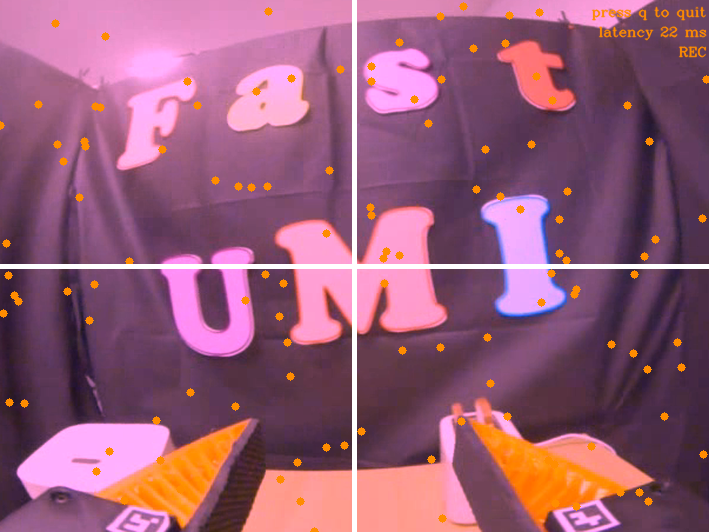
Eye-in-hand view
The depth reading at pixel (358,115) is 92.6 centimetres.
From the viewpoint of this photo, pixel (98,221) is 87.4 centimetres away.
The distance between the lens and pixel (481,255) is 83.1 centimetres.
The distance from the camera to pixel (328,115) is 91.8 centimetres.
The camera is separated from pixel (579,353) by 72.8 centimetres.
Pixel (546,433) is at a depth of 71.5 centimetres.
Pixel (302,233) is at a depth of 87.6 centimetres.
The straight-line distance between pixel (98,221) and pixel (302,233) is 59.4 centimetres.
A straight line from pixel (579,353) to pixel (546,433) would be 22.5 centimetres long.
